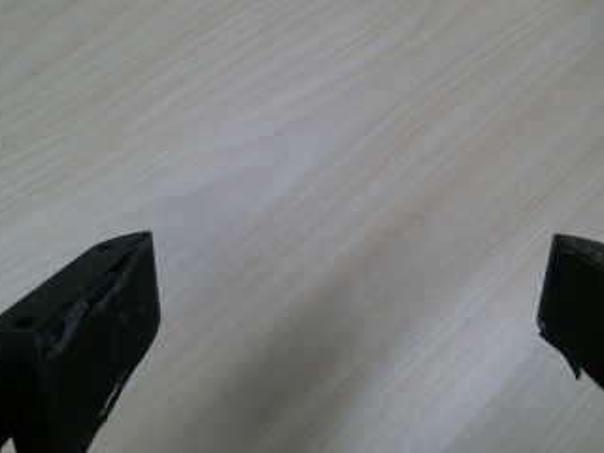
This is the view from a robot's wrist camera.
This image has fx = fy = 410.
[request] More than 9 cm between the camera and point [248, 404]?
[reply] yes
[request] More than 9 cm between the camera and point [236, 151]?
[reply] yes
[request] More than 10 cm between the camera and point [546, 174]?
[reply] yes
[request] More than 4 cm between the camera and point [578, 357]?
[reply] yes
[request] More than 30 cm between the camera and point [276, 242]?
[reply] no
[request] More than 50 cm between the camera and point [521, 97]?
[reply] no
